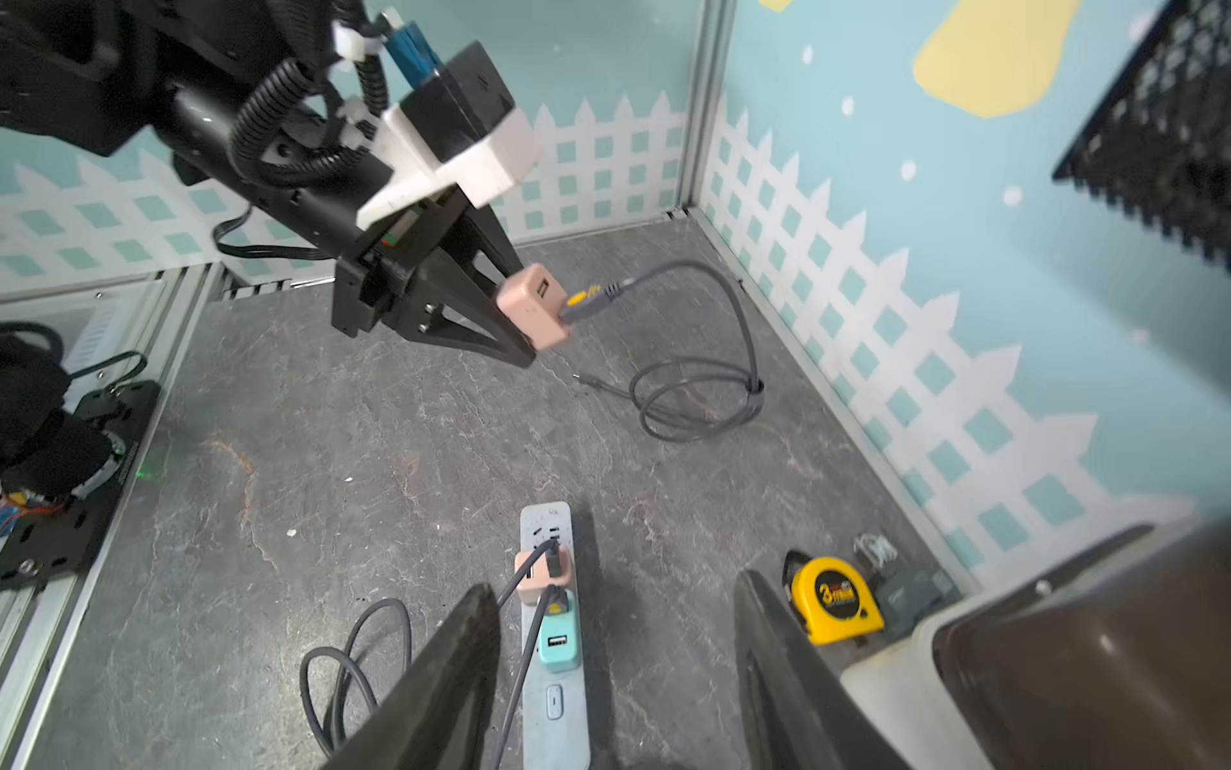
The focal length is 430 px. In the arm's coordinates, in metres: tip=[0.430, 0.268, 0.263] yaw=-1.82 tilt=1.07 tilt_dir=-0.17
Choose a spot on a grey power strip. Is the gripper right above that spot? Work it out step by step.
Grey power strip: at (553, 742)
Going straight down, the gripper lands at: (658, 667)
Error right in the picture ~ -0.072 m
Error up in the picture ~ -0.039 m
Picture right, in the arm's axes = (cos(yaw), sin(yaw)) = (cos(-1.82), sin(-1.82)) = (-0.247, -0.969)
Picture up, in the arm's axes = (-sin(yaw), cos(yaw)) = (0.969, -0.247)
Move = error right * picture right + error up * picture up = -0.072 * (-0.247, -0.969) + (-0.039) * (0.969, -0.247) = (-0.020, 0.079) m
Target = tip + move = (0.430, 0.268) + (-0.020, 0.079) = (0.410, 0.347) m
Distance to move = sqrt((-0.020)**2 + 0.079**2) = 0.081 m
Lined up (within 0.02 m)? 0.081 >= 0.02, so no
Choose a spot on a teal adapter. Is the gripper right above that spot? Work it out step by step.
Teal adapter: at (558, 632)
Going straight down, the gripper lands at: (658, 667)
Error right in the picture ~ -0.070 m
Error up in the picture ~ 0.019 m
Picture right, in the arm's axes = (cos(yaw), sin(yaw)) = (cos(-1.82), sin(-1.82)) = (-0.247, -0.969)
Picture up, in the arm's axes = (-sin(yaw), cos(yaw)) = (0.969, -0.247)
Move = error right * picture right + error up * picture up = -0.070 * (-0.247, -0.969) + 0.019 * (0.969, -0.247) = (0.036, 0.063) m
Target = tip + move = (0.430, 0.268) + (0.036, 0.063) = (0.466, 0.331) m
Distance to move = sqrt(0.036**2 + 0.063**2) = 0.073 m
Lined up (within 0.02 m)? 0.073 >= 0.02, so no
